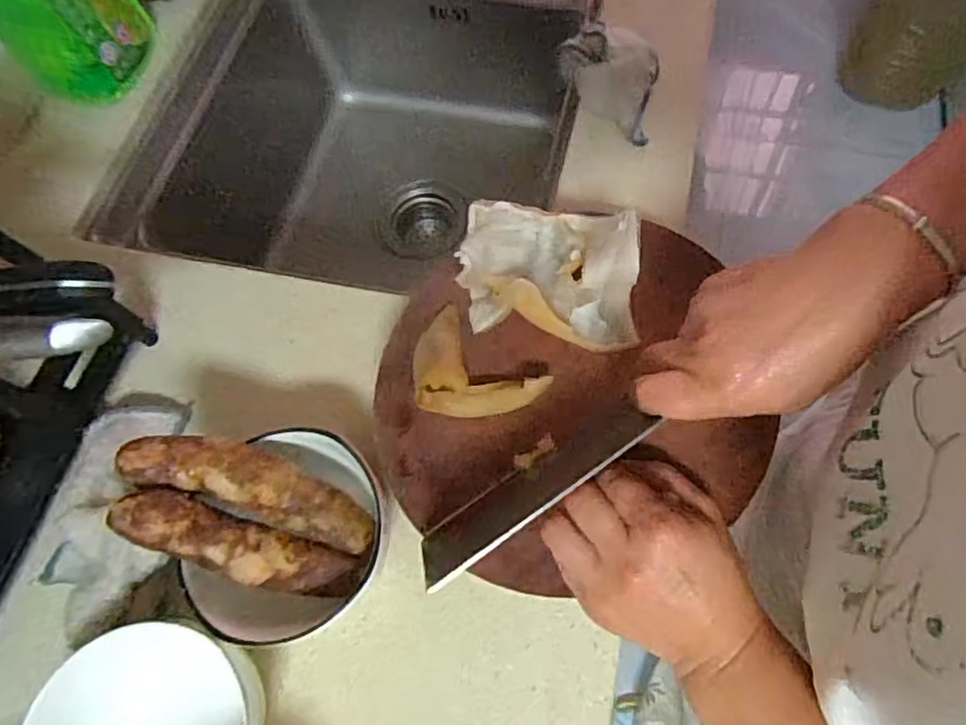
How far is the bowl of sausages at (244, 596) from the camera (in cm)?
36.6
